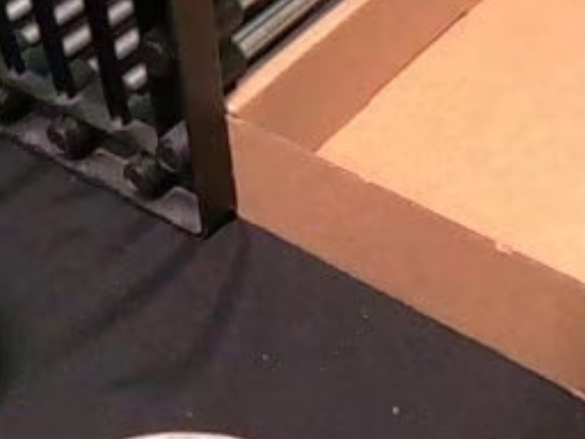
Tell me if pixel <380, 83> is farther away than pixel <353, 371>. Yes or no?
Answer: Yes
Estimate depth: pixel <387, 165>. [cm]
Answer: 28.7 centimetres
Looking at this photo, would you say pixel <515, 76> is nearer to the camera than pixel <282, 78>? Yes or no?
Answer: No
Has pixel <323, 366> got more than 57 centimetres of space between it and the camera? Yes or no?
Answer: No
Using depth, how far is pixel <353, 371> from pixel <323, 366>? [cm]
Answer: 0.8 centimetres
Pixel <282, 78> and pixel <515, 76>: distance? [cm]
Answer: 9.9 centimetres
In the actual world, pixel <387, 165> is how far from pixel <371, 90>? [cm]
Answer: 3.3 centimetres
